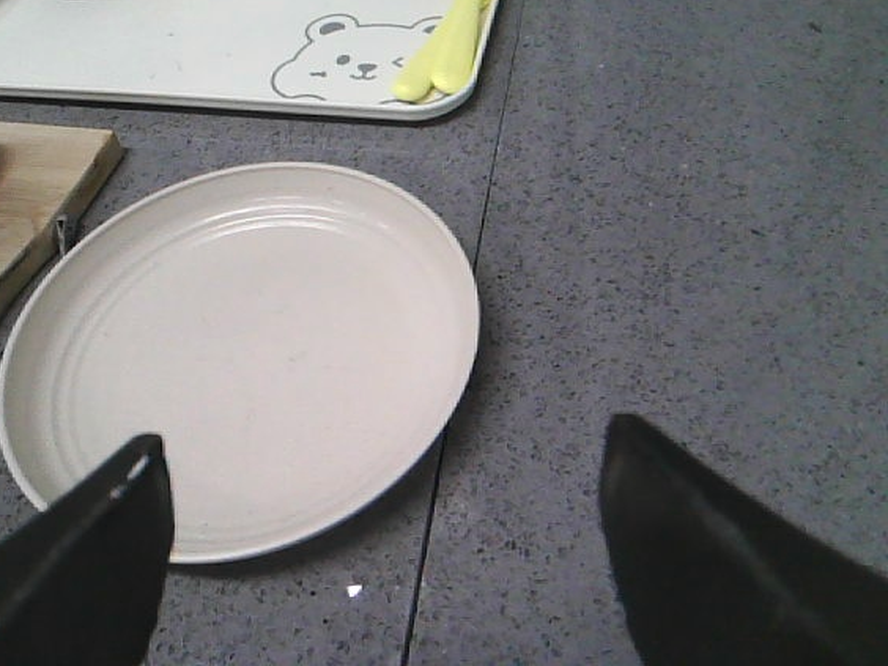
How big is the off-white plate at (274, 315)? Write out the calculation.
Actual span ≈ 19.3 cm
Edge pixels: (13, 475), (462, 250)
Apparent span = √((462 - 13)² + (475 - 250)²) = 502 px
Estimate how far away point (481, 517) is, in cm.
28.0
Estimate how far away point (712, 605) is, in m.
0.081
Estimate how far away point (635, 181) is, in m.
0.383
